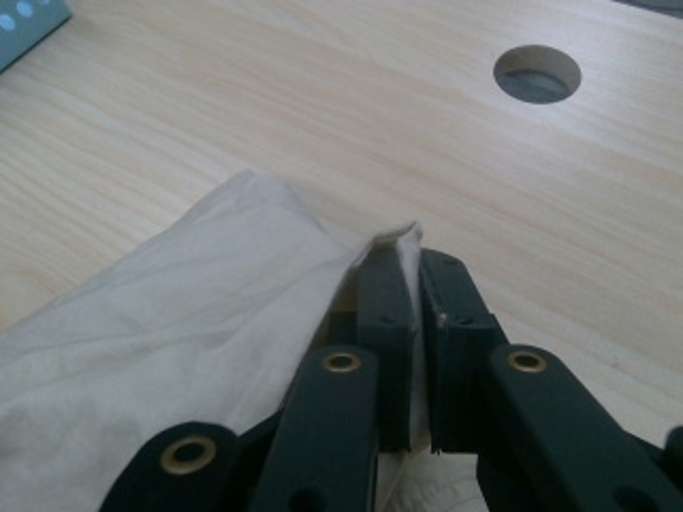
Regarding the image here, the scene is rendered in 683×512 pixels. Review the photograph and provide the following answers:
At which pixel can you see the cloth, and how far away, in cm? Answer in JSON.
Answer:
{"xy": [156, 342], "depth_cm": 19.5}

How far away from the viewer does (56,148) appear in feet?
0.927

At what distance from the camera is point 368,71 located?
0.284 metres

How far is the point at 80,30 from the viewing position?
33.6 cm

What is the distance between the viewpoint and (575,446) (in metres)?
0.052

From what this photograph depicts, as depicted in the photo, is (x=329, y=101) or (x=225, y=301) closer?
(x=225, y=301)

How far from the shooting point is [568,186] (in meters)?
0.229

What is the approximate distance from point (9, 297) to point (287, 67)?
0.656 ft

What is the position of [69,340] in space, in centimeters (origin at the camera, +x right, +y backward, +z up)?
(-11.7, -20.4, -3.6)

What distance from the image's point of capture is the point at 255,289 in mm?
211

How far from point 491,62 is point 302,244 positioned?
166mm

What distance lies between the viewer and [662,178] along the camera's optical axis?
8.85 inches

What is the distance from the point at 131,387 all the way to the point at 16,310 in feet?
0.317

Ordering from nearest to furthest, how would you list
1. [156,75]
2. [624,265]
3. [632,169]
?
[624,265] < [632,169] < [156,75]

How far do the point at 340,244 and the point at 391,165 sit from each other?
5.7cm

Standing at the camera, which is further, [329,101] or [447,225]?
[329,101]

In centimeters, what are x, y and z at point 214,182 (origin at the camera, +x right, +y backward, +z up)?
(-6.9, -25.6, 4.0)

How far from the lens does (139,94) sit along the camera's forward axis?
0.973ft
